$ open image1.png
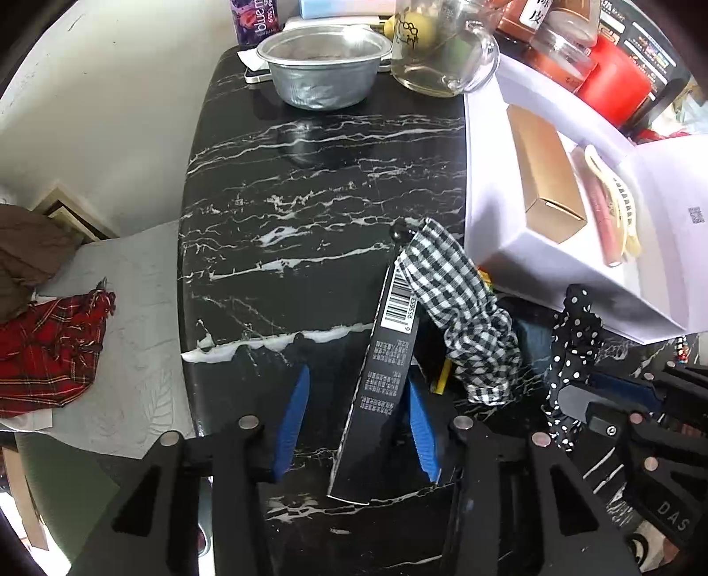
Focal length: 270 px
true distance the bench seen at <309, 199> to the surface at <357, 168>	3.9 centimeters
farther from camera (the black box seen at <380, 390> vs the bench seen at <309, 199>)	The bench
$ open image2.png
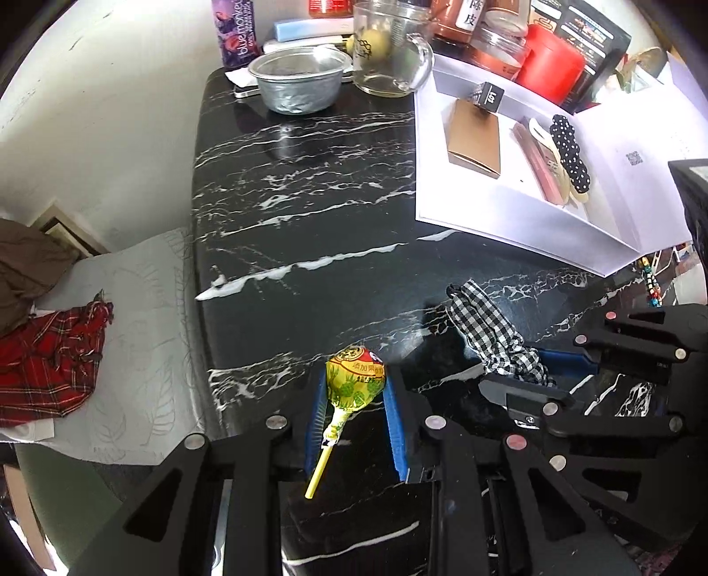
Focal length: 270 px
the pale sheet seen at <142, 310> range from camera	41.8 centimeters
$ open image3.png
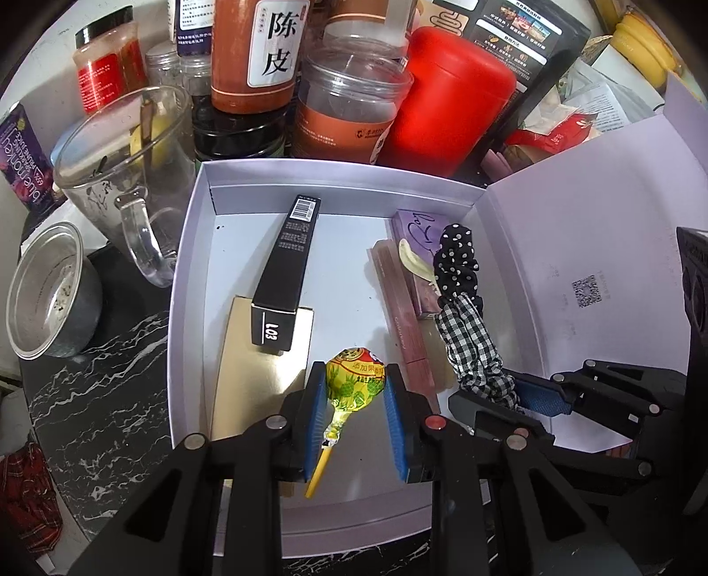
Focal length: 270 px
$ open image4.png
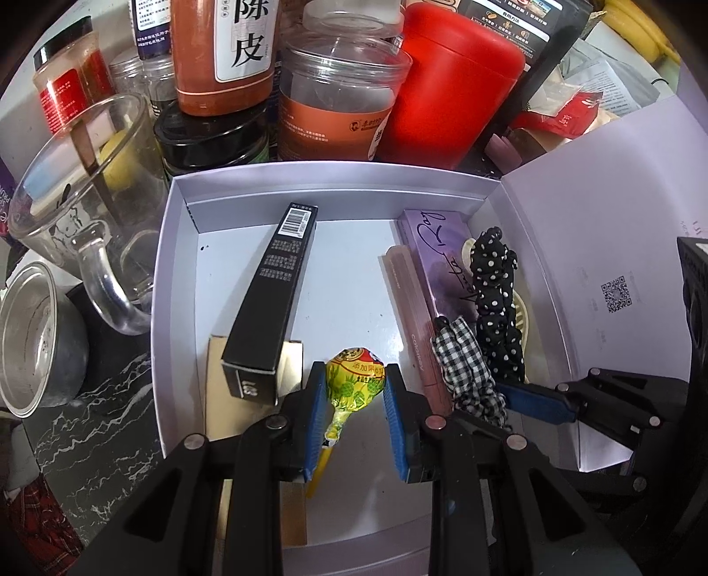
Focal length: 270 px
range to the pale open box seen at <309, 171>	13.9 centimeters
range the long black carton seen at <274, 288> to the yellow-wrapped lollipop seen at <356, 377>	4.7 centimeters
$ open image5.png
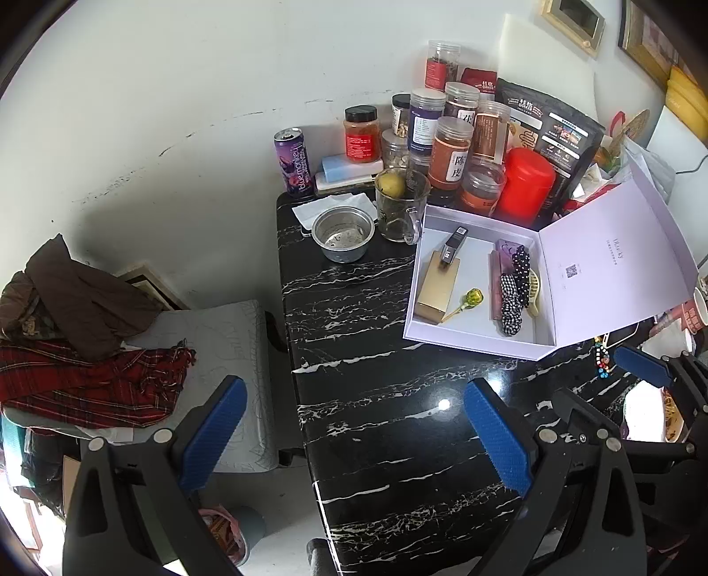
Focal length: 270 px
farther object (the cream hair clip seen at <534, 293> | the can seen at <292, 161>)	The can
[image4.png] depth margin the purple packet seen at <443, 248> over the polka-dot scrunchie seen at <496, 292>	4.9 centimeters
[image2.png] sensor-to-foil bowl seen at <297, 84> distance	17.3 centimeters
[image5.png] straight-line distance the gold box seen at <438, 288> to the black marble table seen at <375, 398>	17.6 centimeters
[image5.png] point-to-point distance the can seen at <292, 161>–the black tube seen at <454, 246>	33.0 centimeters
